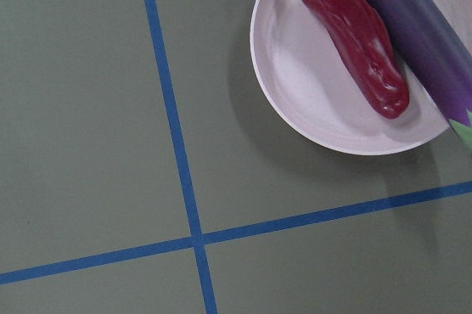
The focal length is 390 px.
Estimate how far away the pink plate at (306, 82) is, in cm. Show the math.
Real span ~ 16.8 cm
Edges: (250, 35), (423, 143)
Apparent span = sqrt((423 - 250)**2 + (143 - 35)**2) = 204 px
Distance = focal length * real span / apparent span = 390 * 16.8 / 204 = 32.1 cm
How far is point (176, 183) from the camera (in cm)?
36.3
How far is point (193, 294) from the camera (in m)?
0.362
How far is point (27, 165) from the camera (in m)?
0.370
